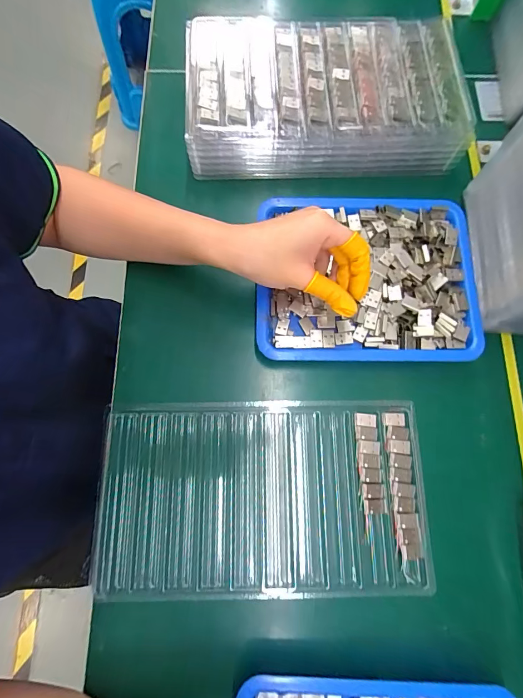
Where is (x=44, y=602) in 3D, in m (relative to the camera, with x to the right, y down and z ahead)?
(-0.597, 0.698, 0.951)

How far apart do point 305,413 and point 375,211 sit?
219mm

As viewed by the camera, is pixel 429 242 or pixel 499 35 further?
pixel 499 35

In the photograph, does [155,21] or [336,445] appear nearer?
[336,445]

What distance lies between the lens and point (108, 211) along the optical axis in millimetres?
311

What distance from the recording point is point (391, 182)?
40.8 centimetres

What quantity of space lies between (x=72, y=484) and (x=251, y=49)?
1.587 feet

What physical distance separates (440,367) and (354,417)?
10.7cm

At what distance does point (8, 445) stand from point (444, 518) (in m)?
0.36

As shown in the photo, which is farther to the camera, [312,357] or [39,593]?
[39,593]

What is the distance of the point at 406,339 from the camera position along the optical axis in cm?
33.0

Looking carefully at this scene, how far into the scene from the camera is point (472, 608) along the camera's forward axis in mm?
297

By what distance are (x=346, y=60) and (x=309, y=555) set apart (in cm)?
49.5

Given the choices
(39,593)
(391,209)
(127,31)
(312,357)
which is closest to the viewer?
(312,357)

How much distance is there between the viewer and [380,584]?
29.8 cm

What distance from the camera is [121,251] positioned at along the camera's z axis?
1.097 feet

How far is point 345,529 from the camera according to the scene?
30.7 cm

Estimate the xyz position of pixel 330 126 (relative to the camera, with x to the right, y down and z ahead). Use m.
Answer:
(0.071, -0.229, 0.354)

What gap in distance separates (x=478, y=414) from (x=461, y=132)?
286 millimetres

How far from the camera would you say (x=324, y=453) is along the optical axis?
324mm

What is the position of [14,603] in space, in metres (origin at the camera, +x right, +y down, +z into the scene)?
(-0.665, 0.686, 0.930)

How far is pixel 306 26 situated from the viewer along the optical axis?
1.263ft

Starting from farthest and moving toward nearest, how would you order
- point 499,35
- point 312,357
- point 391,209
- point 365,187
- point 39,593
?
1. point 39,593
2. point 499,35
3. point 365,187
4. point 391,209
5. point 312,357
